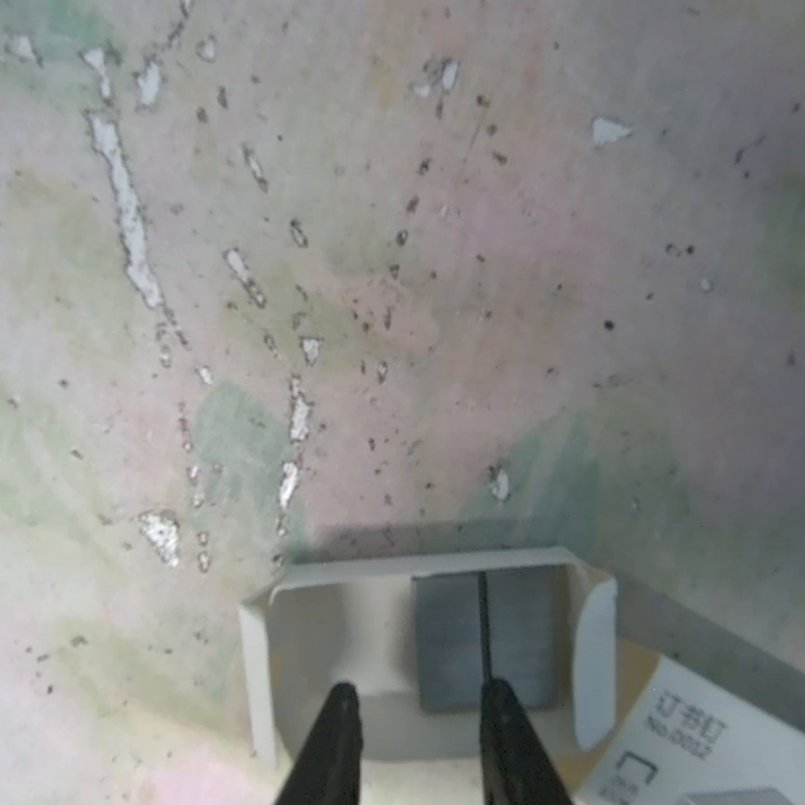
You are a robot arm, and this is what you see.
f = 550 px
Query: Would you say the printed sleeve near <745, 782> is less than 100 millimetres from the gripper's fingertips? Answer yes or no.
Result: yes
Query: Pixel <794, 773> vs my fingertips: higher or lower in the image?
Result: lower
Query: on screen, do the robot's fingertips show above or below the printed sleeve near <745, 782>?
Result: above
